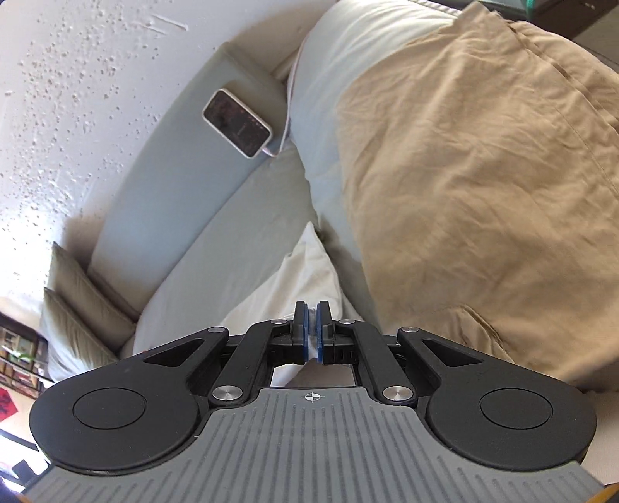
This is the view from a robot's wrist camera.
Pick the farther one: the tan garment at column 484, row 194 or the surface at column 293, row 113.
=> The farther one is the surface at column 293, row 113.
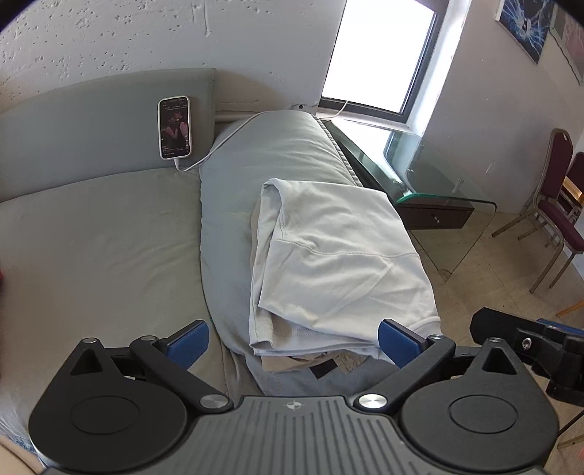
Pick the farther one: the surface at column 300, row 62 or the folded white garment at column 339, row 256.
=> The farther one is the surface at column 300, row 62.
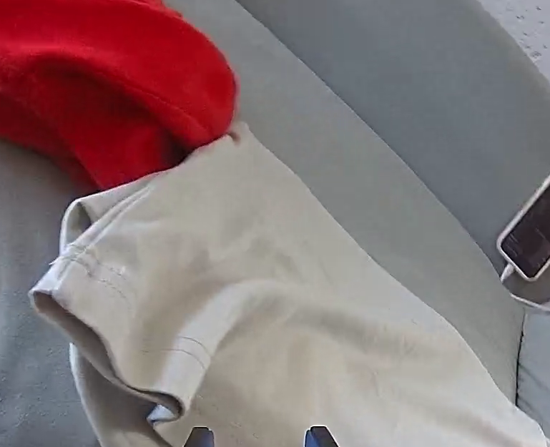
Pick the farther one: the surface at column 148, row 308 or the phone at column 542, row 224.
=> The farther one is the phone at column 542, row 224.
